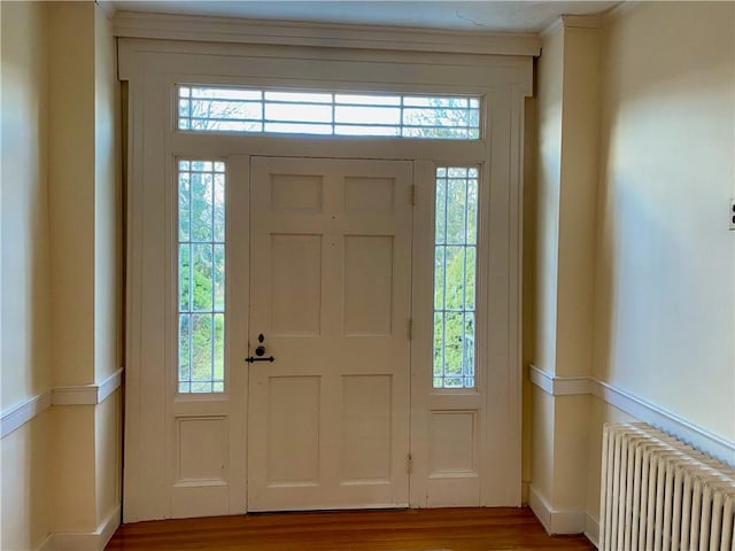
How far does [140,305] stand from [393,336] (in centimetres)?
132

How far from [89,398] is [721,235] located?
8.65 feet

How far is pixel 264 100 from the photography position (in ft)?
8.87

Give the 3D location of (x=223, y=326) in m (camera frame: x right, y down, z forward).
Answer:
(-0.76, 0.27, 2.74)

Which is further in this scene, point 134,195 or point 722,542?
point 134,195

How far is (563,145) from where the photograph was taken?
256cm

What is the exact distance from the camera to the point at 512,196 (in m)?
2.82

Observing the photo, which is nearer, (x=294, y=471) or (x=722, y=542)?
(x=722, y=542)

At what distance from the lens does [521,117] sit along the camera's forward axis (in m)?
2.81

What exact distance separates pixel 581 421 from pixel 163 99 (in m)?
2.68

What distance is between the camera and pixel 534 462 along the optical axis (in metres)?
2.88

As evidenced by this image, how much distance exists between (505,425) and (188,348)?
1.77m

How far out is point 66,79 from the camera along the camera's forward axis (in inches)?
90.7

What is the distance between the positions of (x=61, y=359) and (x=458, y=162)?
85.2 inches

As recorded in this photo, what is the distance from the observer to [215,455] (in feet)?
9.05

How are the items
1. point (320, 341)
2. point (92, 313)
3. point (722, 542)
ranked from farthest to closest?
point (320, 341), point (92, 313), point (722, 542)

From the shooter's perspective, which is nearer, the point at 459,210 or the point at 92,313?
the point at 92,313

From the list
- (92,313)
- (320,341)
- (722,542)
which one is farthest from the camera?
(320,341)

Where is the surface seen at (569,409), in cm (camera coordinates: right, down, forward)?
(102, 68, 262)

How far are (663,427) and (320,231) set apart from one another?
5.87 feet

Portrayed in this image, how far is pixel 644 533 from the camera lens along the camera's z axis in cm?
187

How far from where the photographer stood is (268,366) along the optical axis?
2.75 meters

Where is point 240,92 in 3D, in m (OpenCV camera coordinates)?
(-0.66, -0.95, 2.70)
